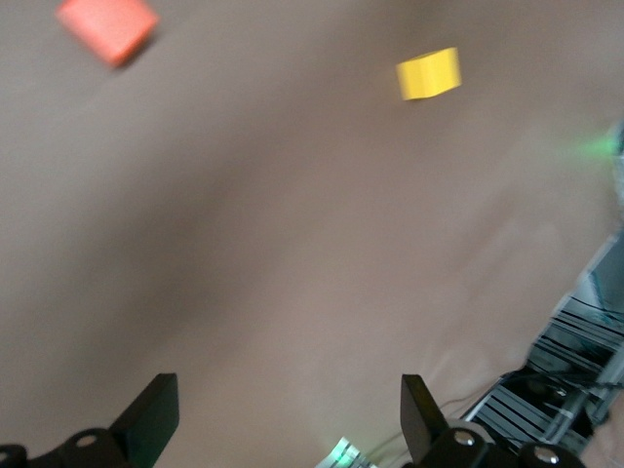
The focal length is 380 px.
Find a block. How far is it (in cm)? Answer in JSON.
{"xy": [427, 75], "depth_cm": 47.6}
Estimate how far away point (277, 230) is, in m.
0.48
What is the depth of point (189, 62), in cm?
39.1
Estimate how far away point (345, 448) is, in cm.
62.1
